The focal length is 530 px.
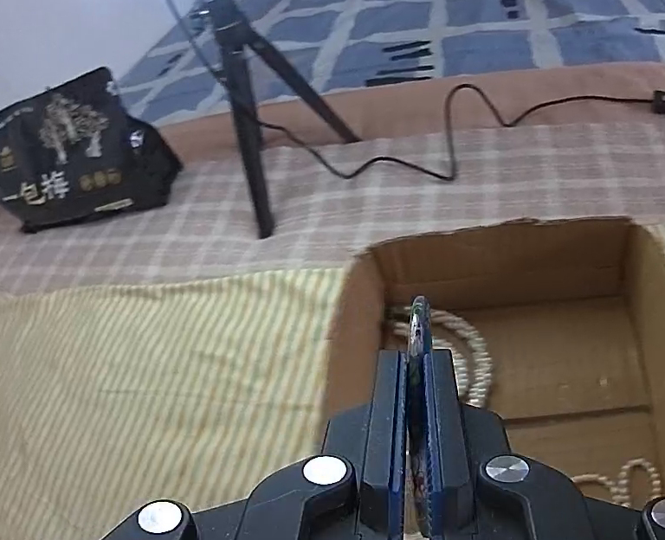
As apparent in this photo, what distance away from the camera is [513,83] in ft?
1.599

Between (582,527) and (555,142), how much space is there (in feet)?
1.345

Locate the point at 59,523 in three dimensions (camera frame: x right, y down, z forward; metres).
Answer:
(-0.198, 0.179, 0.310)

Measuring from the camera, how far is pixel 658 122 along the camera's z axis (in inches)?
15.39

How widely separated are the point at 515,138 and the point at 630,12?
1.204 ft

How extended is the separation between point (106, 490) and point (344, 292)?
216mm

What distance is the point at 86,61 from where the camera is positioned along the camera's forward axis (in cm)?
83.3

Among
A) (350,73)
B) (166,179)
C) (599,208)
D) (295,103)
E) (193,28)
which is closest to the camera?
(599,208)

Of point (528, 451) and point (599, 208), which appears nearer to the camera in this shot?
point (528, 451)

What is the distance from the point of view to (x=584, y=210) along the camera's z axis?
0.357 m

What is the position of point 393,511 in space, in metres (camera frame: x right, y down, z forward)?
(0.008, 0.037, 0.075)

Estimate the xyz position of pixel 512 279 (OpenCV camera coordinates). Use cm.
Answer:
(10.6, 0.7, 30.3)

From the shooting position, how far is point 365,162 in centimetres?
46.8

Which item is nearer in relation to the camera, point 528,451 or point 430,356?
point 430,356

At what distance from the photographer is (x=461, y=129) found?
1.510ft

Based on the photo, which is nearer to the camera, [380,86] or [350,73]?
[380,86]

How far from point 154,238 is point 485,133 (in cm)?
32.0

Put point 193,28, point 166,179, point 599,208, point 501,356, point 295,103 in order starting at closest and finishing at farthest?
point 501,356 < point 599,208 < point 166,179 < point 295,103 < point 193,28

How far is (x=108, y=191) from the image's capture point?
1.681ft

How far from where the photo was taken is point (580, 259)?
283mm

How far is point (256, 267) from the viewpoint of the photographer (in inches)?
16.31

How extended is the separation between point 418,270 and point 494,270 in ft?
0.148

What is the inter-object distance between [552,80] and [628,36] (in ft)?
0.576
